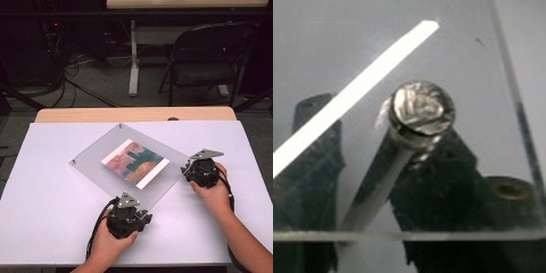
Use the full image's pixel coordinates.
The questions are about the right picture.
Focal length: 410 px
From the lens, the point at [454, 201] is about 2.9 inches away.
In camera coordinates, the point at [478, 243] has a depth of 2.8 inches.
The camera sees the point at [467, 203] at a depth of 2.9 inches.
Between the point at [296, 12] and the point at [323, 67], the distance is 1.2 inches.
